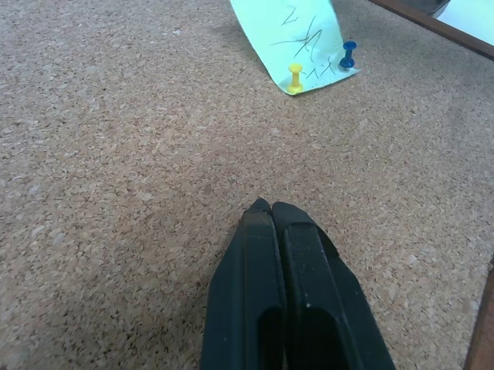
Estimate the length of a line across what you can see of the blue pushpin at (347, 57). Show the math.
True size ≈ 1.5 cm
Opposite edges: (346, 69), (349, 41)
Size in pixels = √((349 - 346)² + (69 - 41)²) = 28 px
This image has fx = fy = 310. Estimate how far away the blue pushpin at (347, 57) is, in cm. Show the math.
Depth = focal length × true size / size in pixels = 310 × 1.5 / 28 = 16.6 cm
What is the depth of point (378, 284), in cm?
10.0
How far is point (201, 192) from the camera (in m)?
0.109
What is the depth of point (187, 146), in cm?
12.0
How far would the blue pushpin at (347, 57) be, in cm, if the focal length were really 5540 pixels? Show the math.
Depth = focal length × true size / size in pixels = 5540 × 1.5 / 28 = 296.8 cm
